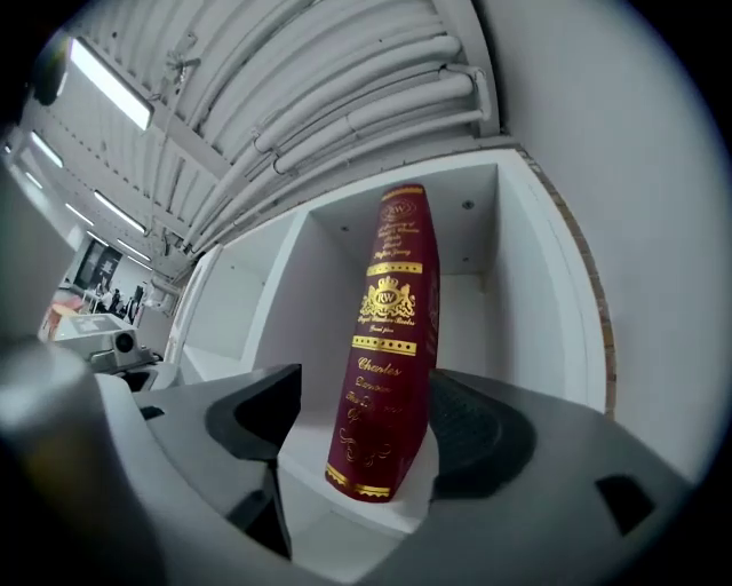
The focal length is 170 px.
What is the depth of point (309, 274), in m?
0.24
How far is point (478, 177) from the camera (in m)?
0.15
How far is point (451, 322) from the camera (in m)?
0.31
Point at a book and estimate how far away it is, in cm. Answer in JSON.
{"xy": [386, 377], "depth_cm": 9.9}
